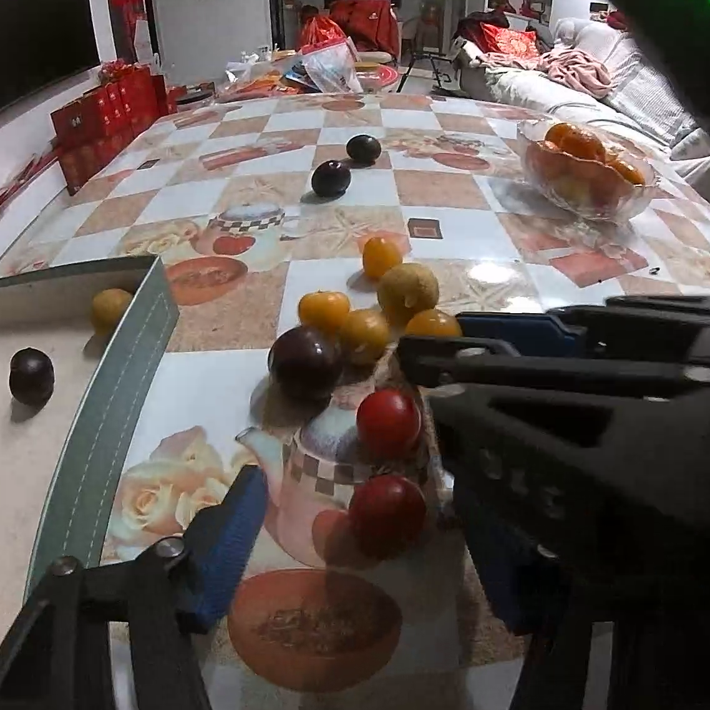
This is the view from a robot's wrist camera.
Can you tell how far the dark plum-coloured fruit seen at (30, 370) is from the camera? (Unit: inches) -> Approximately 5 in.
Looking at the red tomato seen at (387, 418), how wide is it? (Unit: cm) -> That'd be about 2 cm.
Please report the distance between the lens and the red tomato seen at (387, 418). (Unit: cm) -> It's about 12 cm away.
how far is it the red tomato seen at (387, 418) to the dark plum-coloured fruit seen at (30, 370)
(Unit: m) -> Straight line: 0.16 m.
